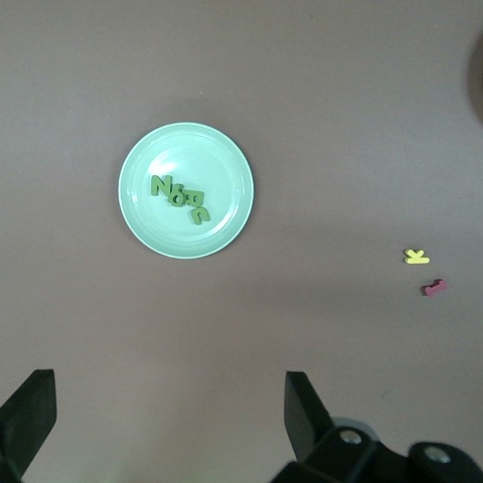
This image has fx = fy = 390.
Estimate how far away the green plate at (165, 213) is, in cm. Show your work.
Real size: about 19.8 cm
Edge pixels: (186, 123), (186, 258)
Size in pixels = 258 - 123 = 135 px
Depth = focal length * real size / size in pixels = 390 * 19.8 / 135 = 57.2 cm
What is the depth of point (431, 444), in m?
0.102
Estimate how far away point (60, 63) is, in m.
0.573
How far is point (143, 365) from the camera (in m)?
0.651
